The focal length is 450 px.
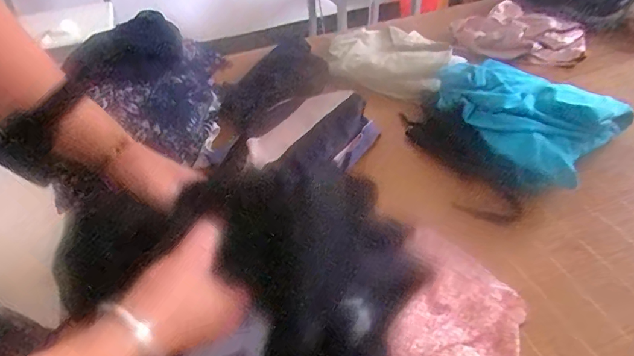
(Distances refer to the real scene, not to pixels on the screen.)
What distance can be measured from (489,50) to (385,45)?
0.889ft

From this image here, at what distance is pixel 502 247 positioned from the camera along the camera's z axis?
61.9 centimetres

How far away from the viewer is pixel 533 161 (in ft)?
2.07

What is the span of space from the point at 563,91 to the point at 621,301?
34.5cm

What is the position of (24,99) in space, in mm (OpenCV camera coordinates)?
(-242, -65, 372)

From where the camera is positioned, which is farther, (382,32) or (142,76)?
(382,32)

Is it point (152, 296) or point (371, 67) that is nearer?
point (152, 296)

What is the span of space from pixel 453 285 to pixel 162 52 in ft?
1.86

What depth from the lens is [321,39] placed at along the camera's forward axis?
104.8cm

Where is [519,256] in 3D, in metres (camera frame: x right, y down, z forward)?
(0.273, 0.106, 0.602)

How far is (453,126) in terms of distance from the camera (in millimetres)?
752

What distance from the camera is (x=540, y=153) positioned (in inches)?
24.46

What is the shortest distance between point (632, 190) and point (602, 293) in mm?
206

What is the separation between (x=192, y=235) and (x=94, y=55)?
0.49 meters

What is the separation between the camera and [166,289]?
11.50 inches

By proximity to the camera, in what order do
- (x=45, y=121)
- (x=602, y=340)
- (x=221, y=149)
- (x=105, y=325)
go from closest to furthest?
(x=105, y=325)
(x=45, y=121)
(x=602, y=340)
(x=221, y=149)

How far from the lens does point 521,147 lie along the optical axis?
652 millimetres

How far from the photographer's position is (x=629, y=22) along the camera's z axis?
1035 mm

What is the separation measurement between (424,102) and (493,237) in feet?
0.96

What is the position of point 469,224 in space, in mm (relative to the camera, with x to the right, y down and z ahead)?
(228, 70, 669)

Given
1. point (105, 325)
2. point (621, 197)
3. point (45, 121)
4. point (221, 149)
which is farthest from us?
point (221, 149)

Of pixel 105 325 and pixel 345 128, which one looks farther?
pixel 345 128

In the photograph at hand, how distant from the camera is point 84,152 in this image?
0.39 metres
